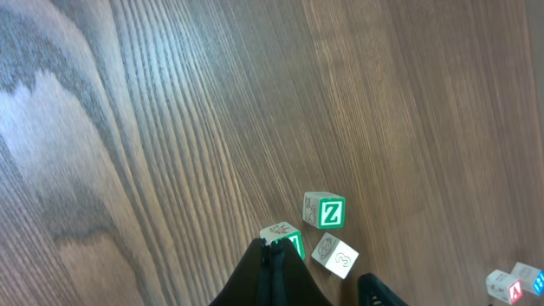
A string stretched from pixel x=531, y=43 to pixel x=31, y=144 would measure 64.0 cm.
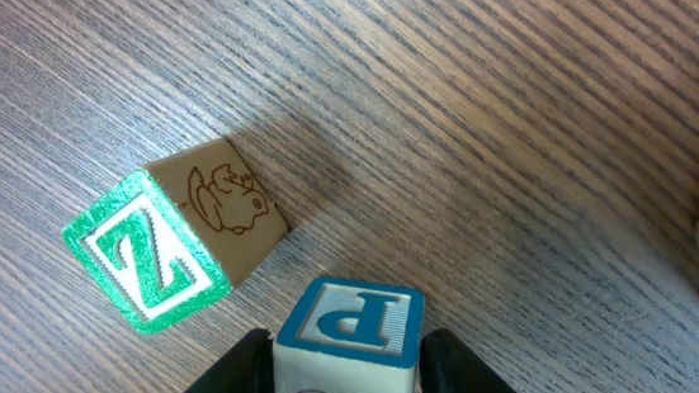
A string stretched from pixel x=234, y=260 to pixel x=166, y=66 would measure 5.4 cm.
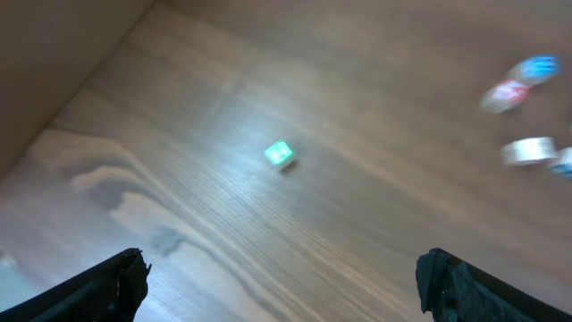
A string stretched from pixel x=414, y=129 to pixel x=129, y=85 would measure 50.1 cm.
